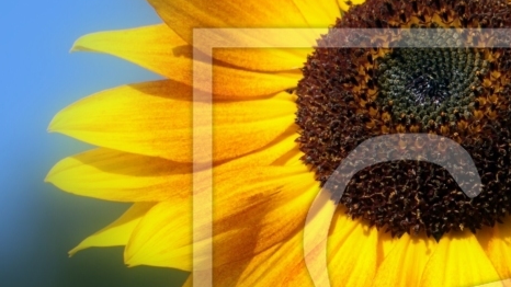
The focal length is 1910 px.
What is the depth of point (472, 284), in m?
0.447
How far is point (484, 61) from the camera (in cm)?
44.7
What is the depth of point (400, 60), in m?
0.447
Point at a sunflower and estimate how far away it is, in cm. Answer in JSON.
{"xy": [474, 99], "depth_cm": 44.3}
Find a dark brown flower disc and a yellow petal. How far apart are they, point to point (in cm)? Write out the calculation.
Dark brown flower disc: at (438, 95), depth ≈ 44.5 cm
Yellow petal: at (172, 121), depth ≈ 45.6 cm
Gap across the image ≈ 6.3 cm
Depth gap = 45.6 − 44.5 = 1.1 cm
Distance = √(gap across the image² + depth gap²) = √(6.3² + 1.1²) = 6.4 cm
